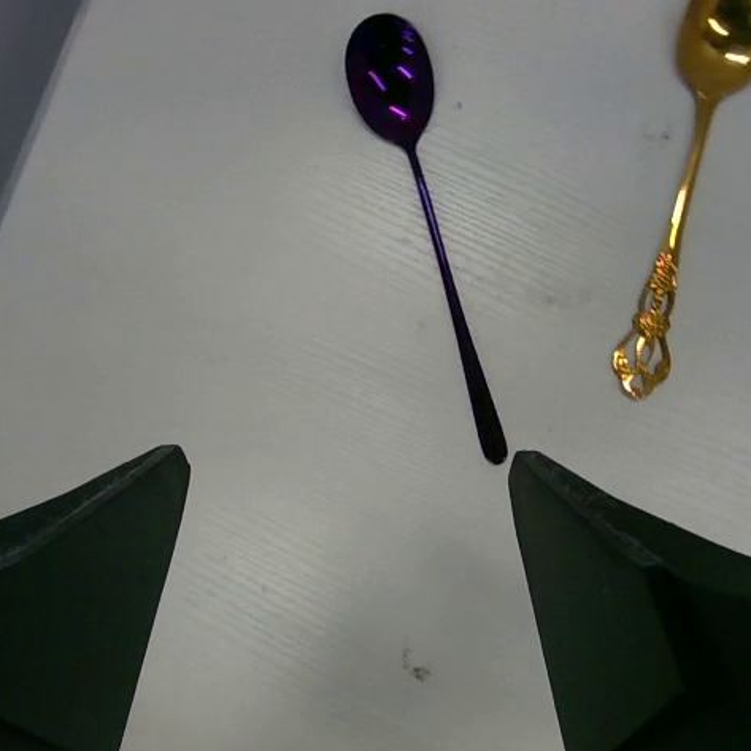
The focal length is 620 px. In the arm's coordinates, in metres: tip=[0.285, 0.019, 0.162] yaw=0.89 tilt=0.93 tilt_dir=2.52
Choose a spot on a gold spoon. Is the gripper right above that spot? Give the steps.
Gold spoon: at (727, 35)
Where the gripper would land: (384, 441)
Gap right in the picture ≈ 0.146 m
Gap up in the picture ≈ 0.174 m
Picture right, in the arm's axes = (cos(yaw), sin(yaw)) = (cos(0.89), sin(0.89)) = (0.629, 0.777)
Picture up, in the arm's axes = (-sin(yaw), cos(yaw)) = (-0.777, 0.629)
Move = gap right × picture right + gap up × picture up = 0.146 × (0.629, 0.777) + 0.174 × (-0.777, 0.629) = (-0.043, 0.223) m
New position = tip + move = (0.285, 0.019) + (-0.043, 0.223) = (0.242, 0.242) m
Length of the move = √((-0.043)² + 0.223²) = 0.227 m
Lined up (within 0.02 m)? 0.227 ≥ 0.02, so no
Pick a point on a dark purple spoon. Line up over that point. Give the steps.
Dark purple spoon: at (388, 64)
Where the gripper would land: (384, 441)
Gap right in the picture ≈ 0.003 m
Gap up in the picture ≈ 0.167 m
Picture right, in the arm's axes = (cos(yaw), sin(yaw)) = (cos(0.89), sin(0.89)) = (0.629, 0.777)
Picture up, in the arm's axes = (-sin(yaw), cos(yaw)) = (-0.777, 0.629)
Move = gap right × picture right + gap up × picture up = 0.003 × (0.629, 0.777) + 0.167 × (-0.777, 0.629) = (-0.128, 0.107) m
New position = tip + move = (0.285, 0.019) + (-0.128, 0.107) = (0.157, 0.126) m
Length of the move = √((-0.128)² + 0.107²) = 0.167 m
Lined up to begin with (within 0.02 m)? 0.167 ≥ 0.02, so no
